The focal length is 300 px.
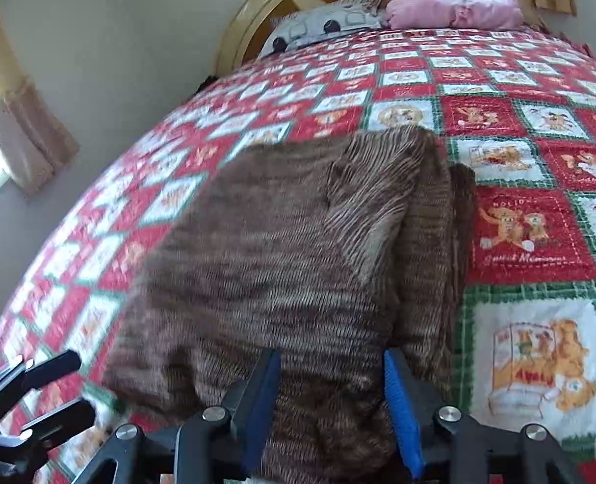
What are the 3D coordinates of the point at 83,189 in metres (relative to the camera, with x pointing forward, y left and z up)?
(1.329, 1.177, 0.324)

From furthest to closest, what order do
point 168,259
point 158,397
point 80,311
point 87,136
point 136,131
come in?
point 136,131, point 87,136, point 80,311, point 168,259, point 158,397

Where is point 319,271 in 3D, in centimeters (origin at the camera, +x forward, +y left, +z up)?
(13.2, -0.9, -1.3)

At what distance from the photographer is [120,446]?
0.05 m

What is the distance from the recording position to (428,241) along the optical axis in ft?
0.47

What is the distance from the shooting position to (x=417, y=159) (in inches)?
6.81

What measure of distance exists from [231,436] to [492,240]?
17.0cm

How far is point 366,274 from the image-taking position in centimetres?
11.9

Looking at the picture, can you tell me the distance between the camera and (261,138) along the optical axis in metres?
0.40

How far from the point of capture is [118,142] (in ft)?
5.03

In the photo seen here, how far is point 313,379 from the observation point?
0.11 metres

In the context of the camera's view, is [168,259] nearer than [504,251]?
No

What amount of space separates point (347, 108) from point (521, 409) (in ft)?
1.28

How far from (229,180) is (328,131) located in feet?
0.52

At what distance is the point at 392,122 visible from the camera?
1.011 feet

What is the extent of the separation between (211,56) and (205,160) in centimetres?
168.6

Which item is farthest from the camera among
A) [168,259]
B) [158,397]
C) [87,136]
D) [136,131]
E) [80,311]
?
[136,131]

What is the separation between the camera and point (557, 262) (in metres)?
0.13

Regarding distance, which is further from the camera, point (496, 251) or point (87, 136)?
point (87, 136)

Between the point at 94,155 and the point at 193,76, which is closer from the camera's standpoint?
the point at 94,155

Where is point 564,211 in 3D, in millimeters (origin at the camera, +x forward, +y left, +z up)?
(147, -182, 29)

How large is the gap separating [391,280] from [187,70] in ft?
7.17

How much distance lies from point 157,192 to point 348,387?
40.5 cm
